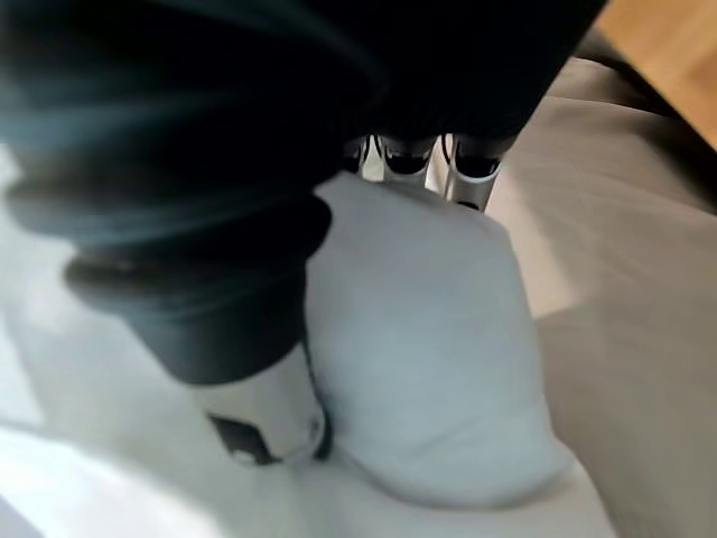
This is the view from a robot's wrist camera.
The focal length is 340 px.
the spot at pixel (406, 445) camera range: 8.6 centimeters
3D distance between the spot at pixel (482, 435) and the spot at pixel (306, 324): 5.2 centimeters
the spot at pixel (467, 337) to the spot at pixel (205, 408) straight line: 6.5 centimeters
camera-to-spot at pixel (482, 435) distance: 8.5 centimeters
